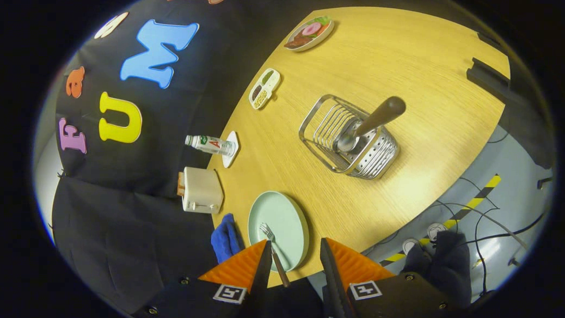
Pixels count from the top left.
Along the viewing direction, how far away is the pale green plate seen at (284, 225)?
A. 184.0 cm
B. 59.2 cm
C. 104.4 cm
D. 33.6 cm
D
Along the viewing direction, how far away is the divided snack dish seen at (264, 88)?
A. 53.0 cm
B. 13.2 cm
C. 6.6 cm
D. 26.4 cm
A
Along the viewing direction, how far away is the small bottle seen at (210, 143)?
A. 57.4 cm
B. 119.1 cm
A
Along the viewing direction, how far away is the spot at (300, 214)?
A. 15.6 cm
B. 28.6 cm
B
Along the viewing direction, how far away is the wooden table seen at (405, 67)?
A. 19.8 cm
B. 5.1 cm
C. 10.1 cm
A
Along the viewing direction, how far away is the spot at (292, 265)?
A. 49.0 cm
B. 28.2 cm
B
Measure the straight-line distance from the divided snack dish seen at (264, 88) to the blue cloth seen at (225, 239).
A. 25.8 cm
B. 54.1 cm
B
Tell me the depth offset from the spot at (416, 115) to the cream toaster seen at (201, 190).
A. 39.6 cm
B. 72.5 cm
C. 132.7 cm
A
